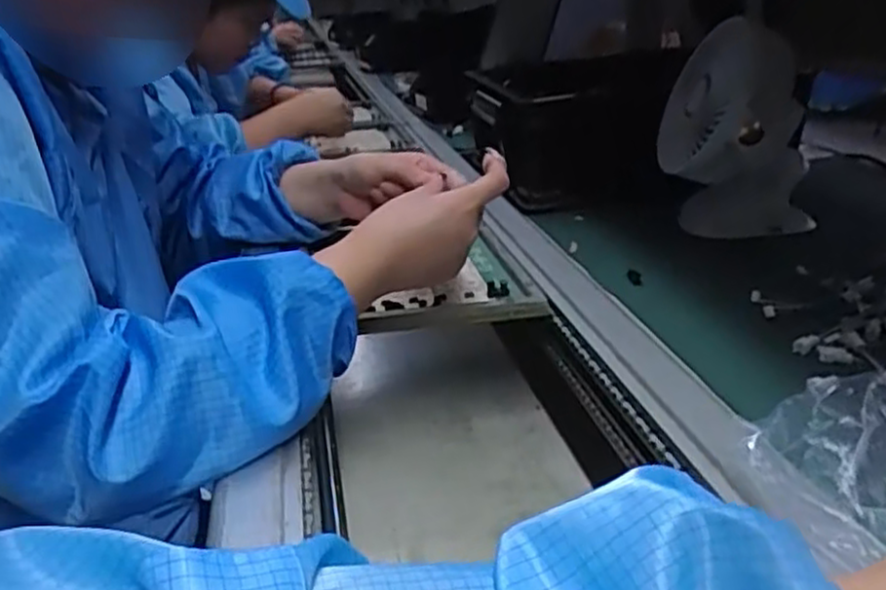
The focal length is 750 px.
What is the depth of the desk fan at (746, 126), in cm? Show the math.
Endpoints: (736, 16), (736, 238)
Real size ≈ 20.8 cm
Size in pixels = 238 - 16 = 222 px
Depth = focal length · real size / size in pixels = 750 · 20.8 / 222 = 70.3 cm
